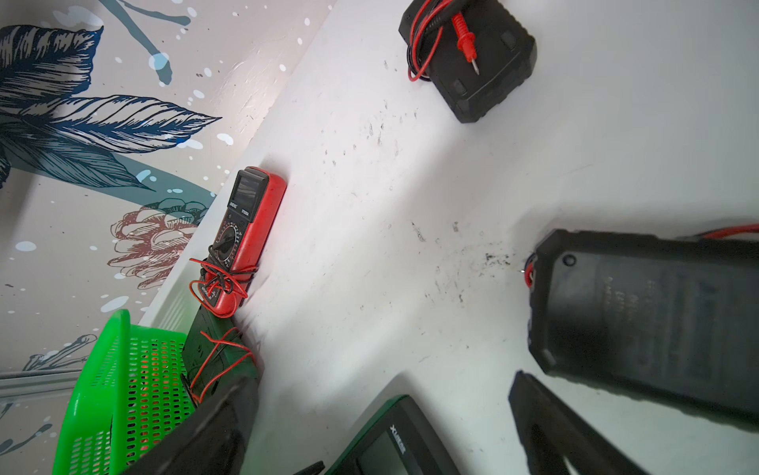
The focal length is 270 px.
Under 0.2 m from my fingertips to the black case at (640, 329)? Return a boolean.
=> True
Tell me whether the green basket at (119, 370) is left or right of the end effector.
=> Left
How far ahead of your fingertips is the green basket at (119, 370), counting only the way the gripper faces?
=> Around 14.9 cm
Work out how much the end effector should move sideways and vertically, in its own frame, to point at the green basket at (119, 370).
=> 31.2 cm to the left / 18.7 cm down
